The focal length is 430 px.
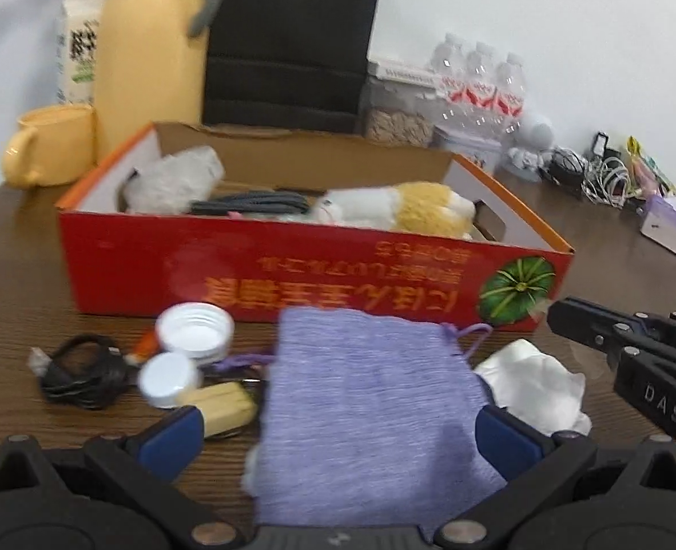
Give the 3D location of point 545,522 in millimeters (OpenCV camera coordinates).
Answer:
(34, 40, 55)

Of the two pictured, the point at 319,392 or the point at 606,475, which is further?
the point at 319,392

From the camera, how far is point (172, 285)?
0.756 feet

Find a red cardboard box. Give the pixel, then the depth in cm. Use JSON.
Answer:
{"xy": [310, 277], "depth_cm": 24.1}

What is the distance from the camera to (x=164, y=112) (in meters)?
0.432

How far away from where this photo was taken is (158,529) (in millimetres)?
55

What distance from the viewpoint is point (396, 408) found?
0.549 feet

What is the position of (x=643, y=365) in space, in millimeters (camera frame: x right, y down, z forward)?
(122, 34, 135)

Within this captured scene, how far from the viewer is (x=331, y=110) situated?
595mm

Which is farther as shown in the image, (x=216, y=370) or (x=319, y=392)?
(x=216, y=370)

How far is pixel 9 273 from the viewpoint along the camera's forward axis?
25.6cm

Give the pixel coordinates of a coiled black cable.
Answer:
(84,371)

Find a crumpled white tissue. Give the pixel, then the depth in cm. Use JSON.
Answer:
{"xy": [539, 386], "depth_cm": 23.1}

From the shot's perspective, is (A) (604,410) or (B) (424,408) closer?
(B) (424,408)

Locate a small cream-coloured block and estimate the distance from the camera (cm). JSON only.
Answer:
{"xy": [224, 408], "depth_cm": 18.2}

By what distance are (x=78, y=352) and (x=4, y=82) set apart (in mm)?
705

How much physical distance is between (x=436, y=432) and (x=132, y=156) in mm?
309

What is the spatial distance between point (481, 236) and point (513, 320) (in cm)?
11.2

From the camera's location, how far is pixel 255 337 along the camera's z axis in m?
0.246

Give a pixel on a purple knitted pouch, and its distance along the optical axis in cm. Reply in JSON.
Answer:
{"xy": [367, 414], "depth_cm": 16.3}

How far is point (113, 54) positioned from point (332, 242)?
36.8 cm

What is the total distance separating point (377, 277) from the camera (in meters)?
0.248
